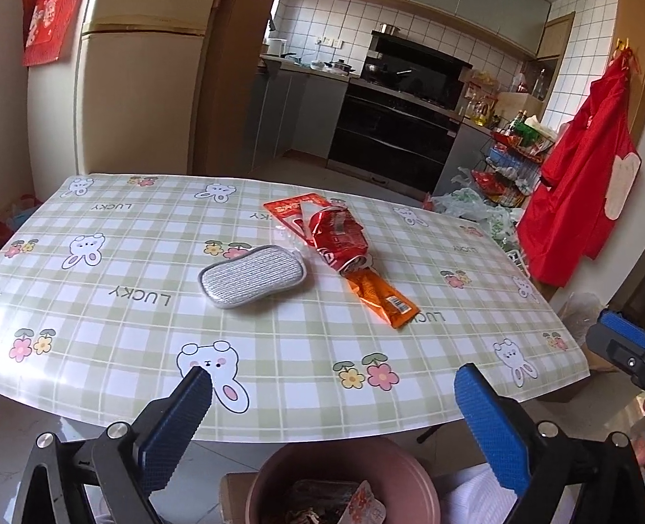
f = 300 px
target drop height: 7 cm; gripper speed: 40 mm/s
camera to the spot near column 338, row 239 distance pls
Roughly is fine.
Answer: 0.48 m
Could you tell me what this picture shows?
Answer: Two black grippers with blue pads face a table with a checked bunny-print cover, where wrappers and a grey sponge lie above a pink bin, with a kitchen behind.
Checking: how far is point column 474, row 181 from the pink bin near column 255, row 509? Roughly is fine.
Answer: 1.97 m
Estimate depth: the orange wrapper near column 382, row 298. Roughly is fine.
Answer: 0.44 m
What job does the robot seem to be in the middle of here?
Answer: It seems to be clearing rubbish off a table.
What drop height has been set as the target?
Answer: The target drop height is 7 cm.
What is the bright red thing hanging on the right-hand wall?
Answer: It looks like a red apron.
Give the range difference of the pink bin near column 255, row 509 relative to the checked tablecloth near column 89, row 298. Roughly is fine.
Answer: -0.06 m
